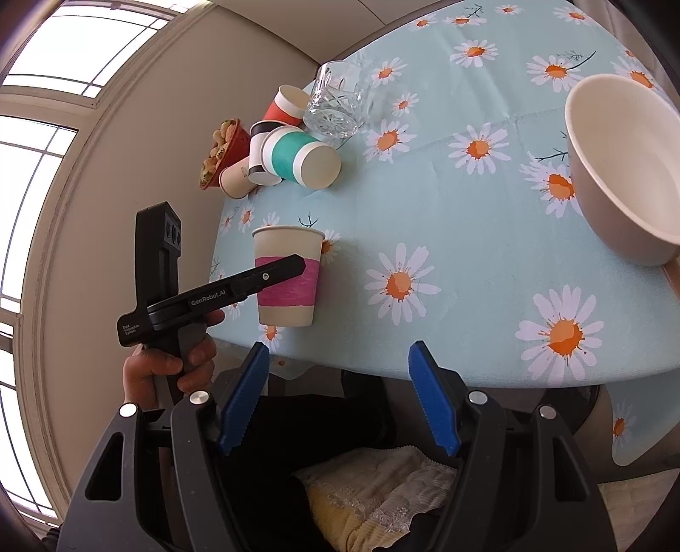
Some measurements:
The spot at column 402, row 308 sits 201 millimetres from the camera.
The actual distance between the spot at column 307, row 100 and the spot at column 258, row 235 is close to 291 millimetres.
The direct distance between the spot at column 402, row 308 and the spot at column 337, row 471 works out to 357 millimetres.
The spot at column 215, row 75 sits 786 millimetres from the camera.
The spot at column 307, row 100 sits 357 millimetres from the camera.
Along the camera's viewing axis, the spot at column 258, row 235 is 229 millimetres out.
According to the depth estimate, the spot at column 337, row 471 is 369 millimetres from the camera.
